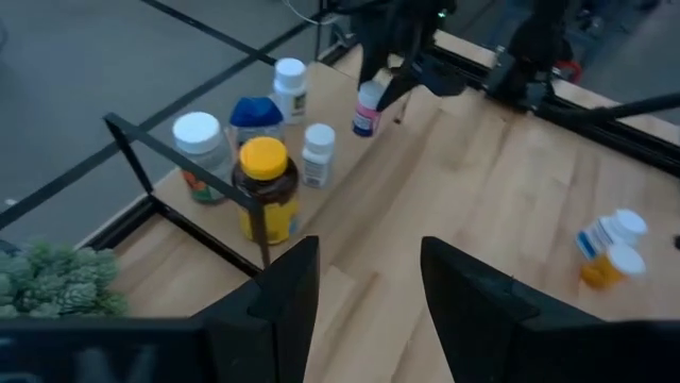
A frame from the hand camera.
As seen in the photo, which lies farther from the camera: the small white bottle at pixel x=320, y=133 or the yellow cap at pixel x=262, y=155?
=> The small white bottle
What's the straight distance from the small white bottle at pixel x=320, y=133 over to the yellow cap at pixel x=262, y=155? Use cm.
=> 12.1 centimeters
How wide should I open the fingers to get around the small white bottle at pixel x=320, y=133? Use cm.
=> 3.9 centimeters
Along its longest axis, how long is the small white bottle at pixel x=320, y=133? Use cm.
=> 9.0 centimeters
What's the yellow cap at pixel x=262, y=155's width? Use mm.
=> 47 millimeters
